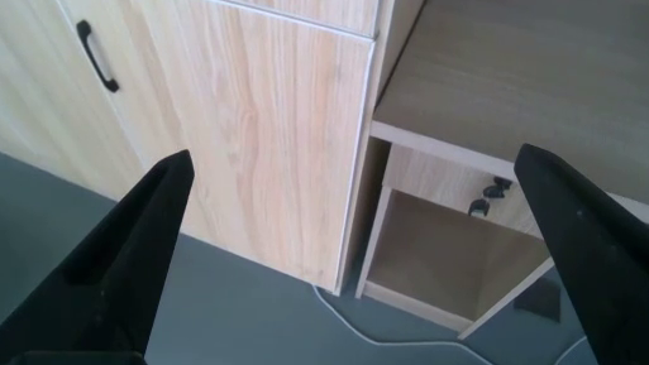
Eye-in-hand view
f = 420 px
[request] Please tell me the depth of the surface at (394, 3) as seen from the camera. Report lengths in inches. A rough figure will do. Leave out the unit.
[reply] 16
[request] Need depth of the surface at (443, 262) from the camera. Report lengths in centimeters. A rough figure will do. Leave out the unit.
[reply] 105
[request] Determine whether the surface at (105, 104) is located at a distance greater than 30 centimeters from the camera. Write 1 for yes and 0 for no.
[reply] 1
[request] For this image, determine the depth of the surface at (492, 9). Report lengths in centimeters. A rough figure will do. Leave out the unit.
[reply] 66
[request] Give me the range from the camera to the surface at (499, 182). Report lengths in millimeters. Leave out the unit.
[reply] 532
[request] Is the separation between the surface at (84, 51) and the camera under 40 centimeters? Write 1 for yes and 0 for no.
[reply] 0
